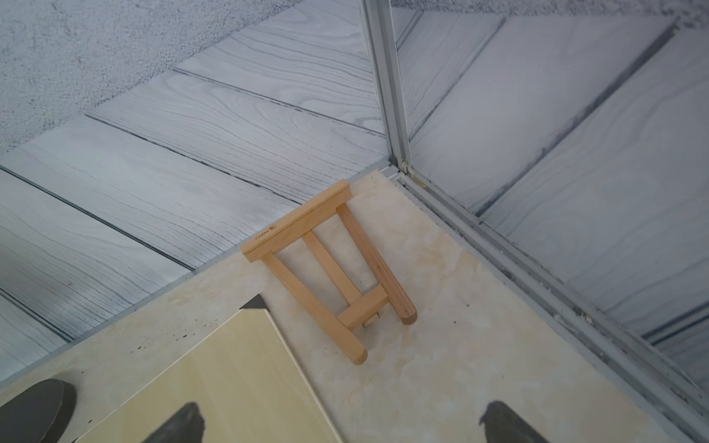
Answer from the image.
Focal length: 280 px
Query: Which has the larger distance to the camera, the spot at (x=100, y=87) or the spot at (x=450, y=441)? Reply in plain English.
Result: Of the spot at (x=100, y=87) and the spot at (x=450, y=441), the camera is farther from the spot at (x=100, y=87).
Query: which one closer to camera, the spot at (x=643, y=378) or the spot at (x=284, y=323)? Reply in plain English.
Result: Looking at the spot at (x=643, y=378) and the spot at (x=284, y=323), what sits nearer the lens is the spot at (x=643, y=378).
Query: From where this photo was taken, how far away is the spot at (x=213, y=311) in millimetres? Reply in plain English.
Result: As far as I can tell, the spot at (x=213, y=311) is 399 millimeters from the camera.
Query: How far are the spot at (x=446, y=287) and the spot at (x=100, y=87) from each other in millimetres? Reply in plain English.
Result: The estimated distance from the spot at (x=100, y=87) to the spot at (x=446, y=287) is 465 millimeters.
